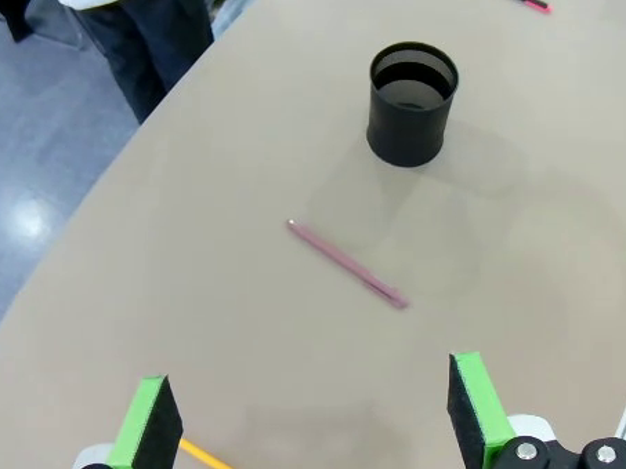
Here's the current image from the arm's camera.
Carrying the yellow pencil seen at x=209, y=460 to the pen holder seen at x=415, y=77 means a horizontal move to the right in the frame.
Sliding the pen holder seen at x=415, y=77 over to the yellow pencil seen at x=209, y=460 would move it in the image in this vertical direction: down.
